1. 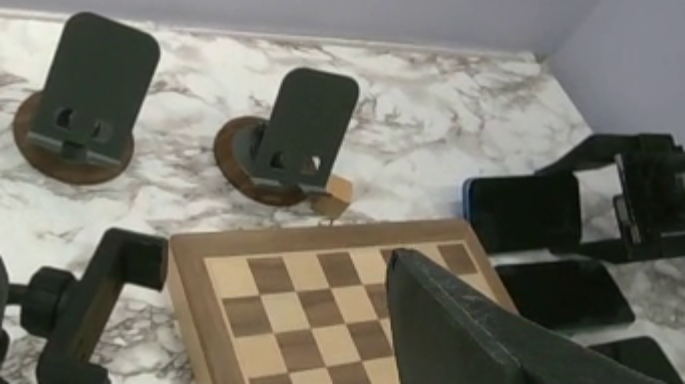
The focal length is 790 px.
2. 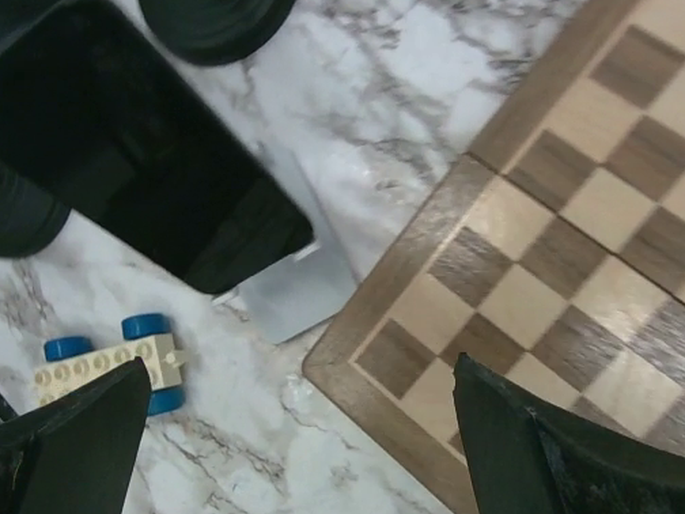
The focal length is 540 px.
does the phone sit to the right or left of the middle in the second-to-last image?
right
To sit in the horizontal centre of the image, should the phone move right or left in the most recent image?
right
